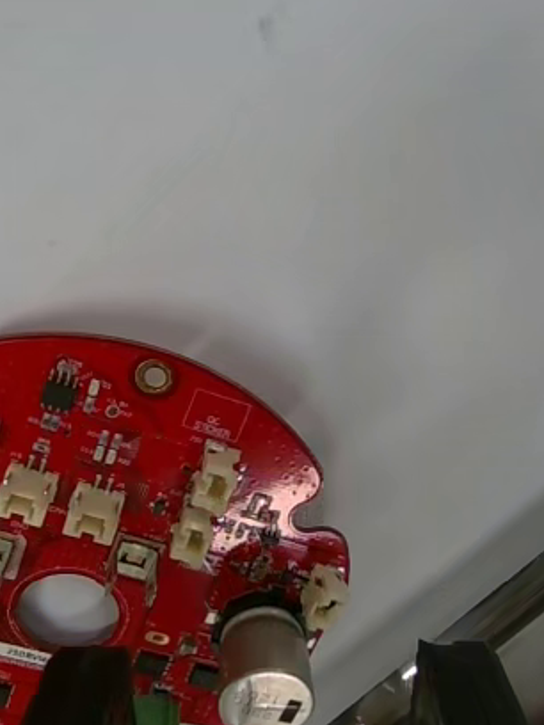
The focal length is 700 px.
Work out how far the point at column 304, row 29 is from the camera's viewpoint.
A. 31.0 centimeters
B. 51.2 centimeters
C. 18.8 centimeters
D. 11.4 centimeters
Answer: D
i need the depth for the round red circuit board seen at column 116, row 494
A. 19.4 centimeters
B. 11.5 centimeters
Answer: B
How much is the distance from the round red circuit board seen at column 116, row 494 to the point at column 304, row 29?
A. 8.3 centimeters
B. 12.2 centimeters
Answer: A
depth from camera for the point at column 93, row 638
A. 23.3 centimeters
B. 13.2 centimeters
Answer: B
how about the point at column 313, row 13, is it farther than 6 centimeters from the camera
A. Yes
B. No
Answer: A
